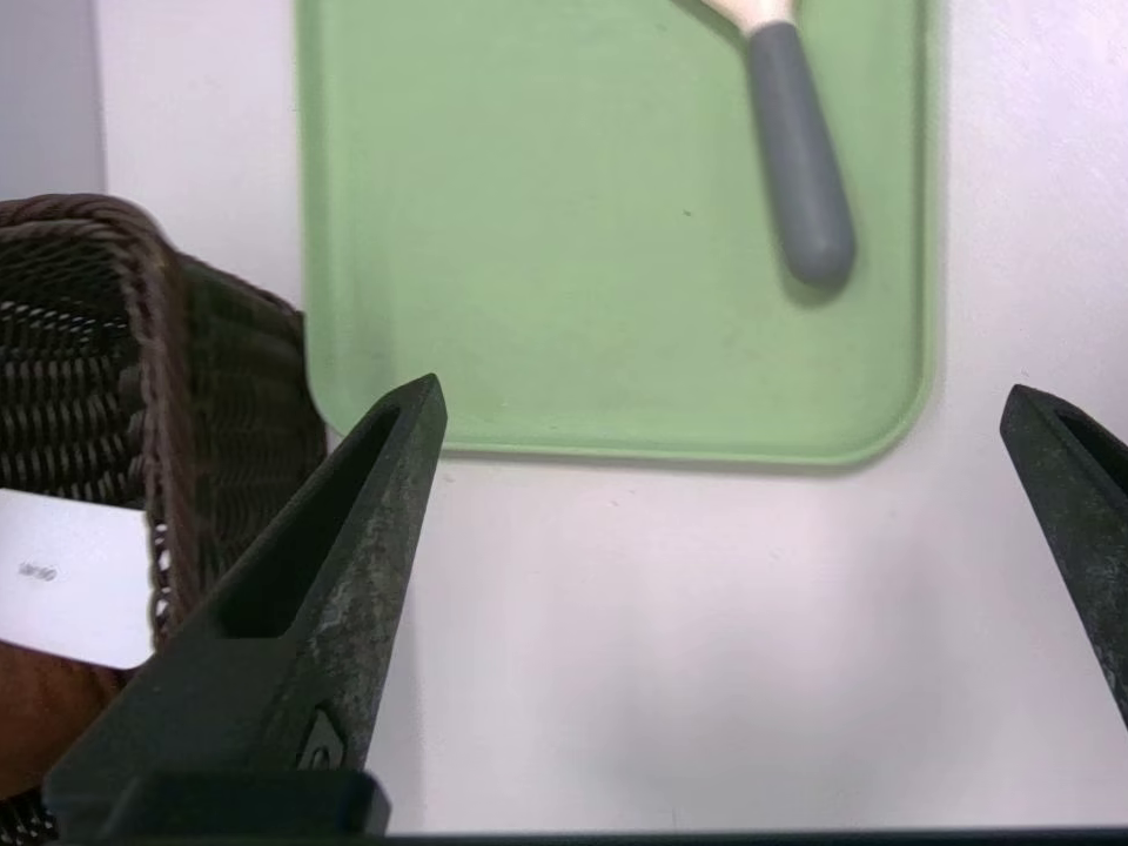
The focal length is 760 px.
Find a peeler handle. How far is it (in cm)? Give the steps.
Position in the image: (801, 178)
Endpoints: (763, 162), (832, 147)
Apparent size = sqrt((832 - 763)^2 + (162 - 147)^2) = 71 px
Physical size ≈ 2.2 cm
Distance from the camera = focal length * physical size / apparent size = 760 * 2.2 / 71 = 23.5 cm
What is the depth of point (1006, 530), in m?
0.244
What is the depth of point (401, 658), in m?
0.357
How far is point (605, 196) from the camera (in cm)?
29.0
